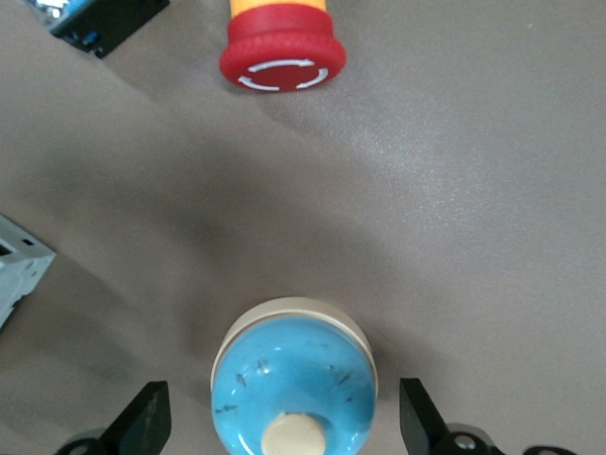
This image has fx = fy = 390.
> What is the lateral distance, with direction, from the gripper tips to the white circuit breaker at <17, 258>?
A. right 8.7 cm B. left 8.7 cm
B
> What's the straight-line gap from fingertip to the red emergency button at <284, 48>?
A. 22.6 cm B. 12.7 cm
B
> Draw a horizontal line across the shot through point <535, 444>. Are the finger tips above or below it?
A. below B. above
B
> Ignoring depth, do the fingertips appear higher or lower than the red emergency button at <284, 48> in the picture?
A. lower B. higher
A
